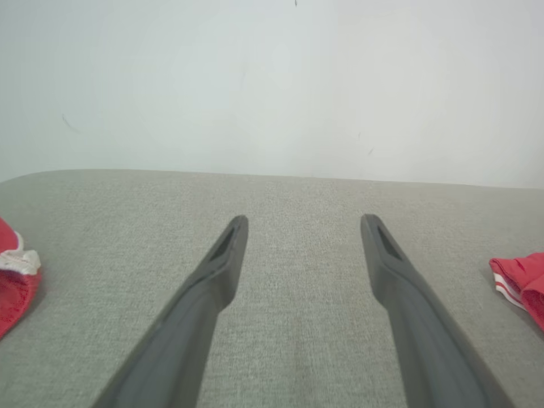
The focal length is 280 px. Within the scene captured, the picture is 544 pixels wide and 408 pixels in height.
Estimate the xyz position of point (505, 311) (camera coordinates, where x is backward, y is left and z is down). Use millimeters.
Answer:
(-202, -194, 90)

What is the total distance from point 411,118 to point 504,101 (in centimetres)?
20.6

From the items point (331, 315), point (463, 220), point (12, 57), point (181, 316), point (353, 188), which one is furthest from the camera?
point (12, 57)

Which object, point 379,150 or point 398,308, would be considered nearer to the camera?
point 398,308

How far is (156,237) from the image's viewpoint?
0.888ft

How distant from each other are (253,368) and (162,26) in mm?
525

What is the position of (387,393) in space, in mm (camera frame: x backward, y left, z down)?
(-155, -70, 116)

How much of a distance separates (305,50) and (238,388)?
1.677 feet

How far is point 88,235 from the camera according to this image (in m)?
0.272

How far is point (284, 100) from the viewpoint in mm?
531

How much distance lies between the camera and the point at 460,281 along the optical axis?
8.99 inches

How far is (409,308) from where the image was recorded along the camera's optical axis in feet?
0.221

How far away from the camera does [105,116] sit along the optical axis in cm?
54.0

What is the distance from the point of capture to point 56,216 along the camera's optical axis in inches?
12.04

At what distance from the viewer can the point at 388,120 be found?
1.807 ft

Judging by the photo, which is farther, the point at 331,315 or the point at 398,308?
the point at 331,315

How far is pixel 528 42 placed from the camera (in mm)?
478

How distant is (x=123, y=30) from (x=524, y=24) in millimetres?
717

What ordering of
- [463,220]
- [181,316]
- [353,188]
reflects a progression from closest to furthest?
[181,316], [463,220], [353,188]

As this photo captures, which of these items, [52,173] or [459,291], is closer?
[459,291]

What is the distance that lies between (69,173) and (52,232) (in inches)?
7.00

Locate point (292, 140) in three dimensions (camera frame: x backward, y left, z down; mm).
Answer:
(-567, -43, -130)

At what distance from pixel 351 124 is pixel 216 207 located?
0.363 meters
